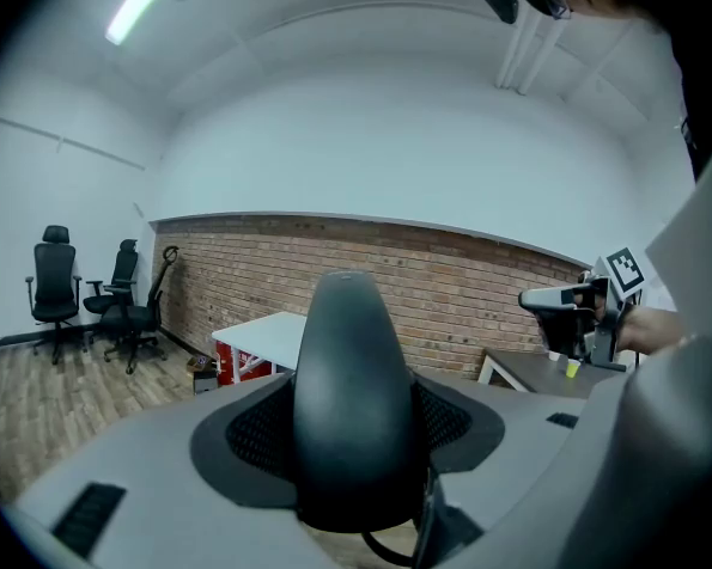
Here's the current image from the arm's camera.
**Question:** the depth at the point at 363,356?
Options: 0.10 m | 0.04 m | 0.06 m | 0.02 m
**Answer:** 0.10 m

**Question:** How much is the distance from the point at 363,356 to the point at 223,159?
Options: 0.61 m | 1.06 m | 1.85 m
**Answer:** 1.85 m

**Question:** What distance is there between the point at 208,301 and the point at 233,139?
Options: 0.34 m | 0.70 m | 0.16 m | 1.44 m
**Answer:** 1.44 m

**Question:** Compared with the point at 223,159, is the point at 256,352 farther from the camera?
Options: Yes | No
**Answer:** No

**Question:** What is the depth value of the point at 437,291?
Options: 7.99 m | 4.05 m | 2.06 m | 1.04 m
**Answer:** 1.04 m

